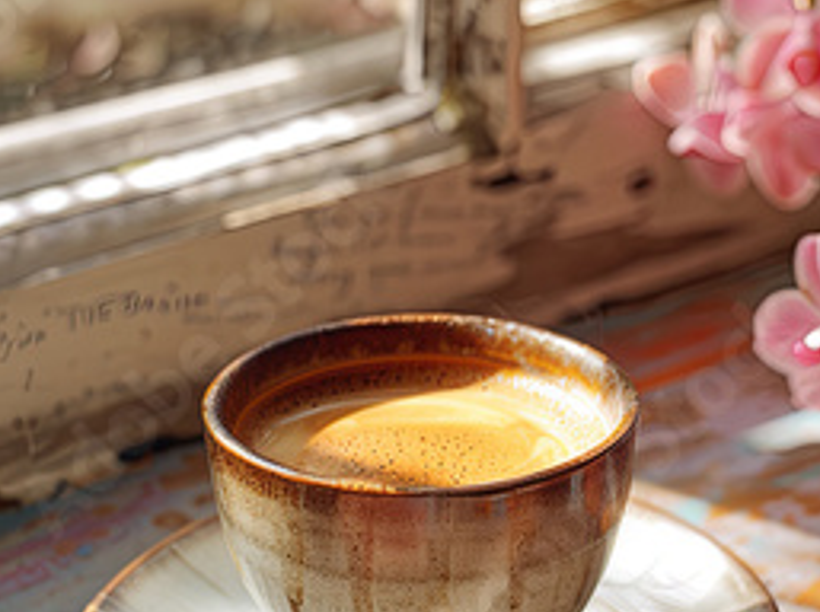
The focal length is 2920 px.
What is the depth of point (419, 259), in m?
0.760
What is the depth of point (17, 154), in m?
0.683
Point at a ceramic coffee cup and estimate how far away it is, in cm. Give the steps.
Position in the image: (432, 530)
Endpoints: (208, 454), (611, 546)
Span in the image = √((611 - 208)² + (546 - 454)²) = 413 px
Actual span ≈ 8.0 cm
Distance from the camera = focal length × actual span / span in the image = 2920 × 8.0 / 413 = 56.6 cm
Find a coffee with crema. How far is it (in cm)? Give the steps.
Position in the image: (422, 422)
Endpoints: (237, 425), (604, 422)
Span in the image = √((604 - 237)² + (425 - 422)²) = 367 px
Actual span ≈ 7.5 cm
Distance from the camera = focal length × actual span / span in the image = 2920 × 7.5 / 367 = 59.7 cm
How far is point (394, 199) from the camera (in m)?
0.747
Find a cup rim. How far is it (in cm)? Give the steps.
Position in the image: (413, 492)
Endpoints: (202, 409), (636, 406)
Span in the image = √((636 - 202)² + (409 - 406)²) = 434 px
Actual span ≈ 8.3 cm
Distance from the camera = focal length × actual span / span in the image = 2920 × 8.3 / 434 = 55.8 cm
